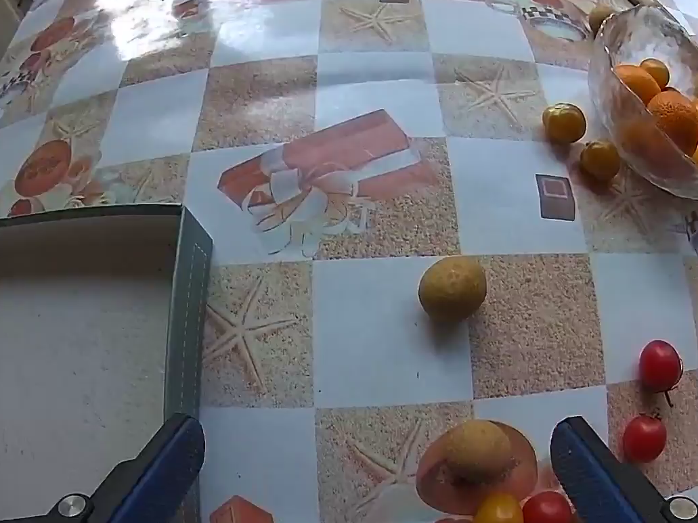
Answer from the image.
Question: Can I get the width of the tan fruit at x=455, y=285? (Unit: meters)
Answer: 0.028 m

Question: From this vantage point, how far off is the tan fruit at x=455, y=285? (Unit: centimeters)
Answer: 16.0 cm

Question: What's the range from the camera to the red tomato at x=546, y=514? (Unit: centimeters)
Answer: 14.2 cm

